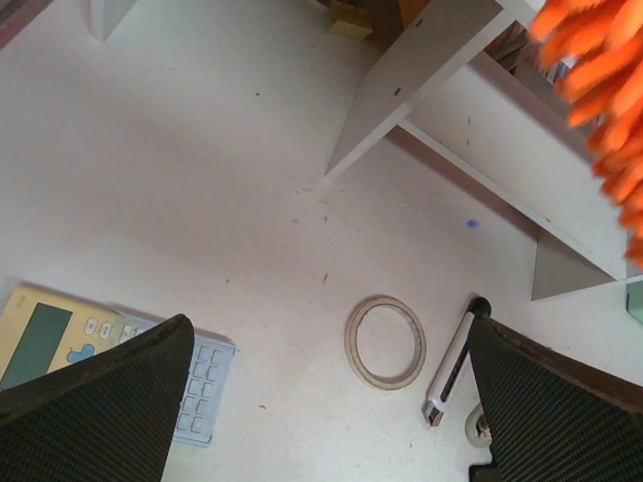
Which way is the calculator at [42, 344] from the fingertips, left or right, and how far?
Something like 20 cm to the left.
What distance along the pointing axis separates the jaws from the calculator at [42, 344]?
Approximately 7 cm.
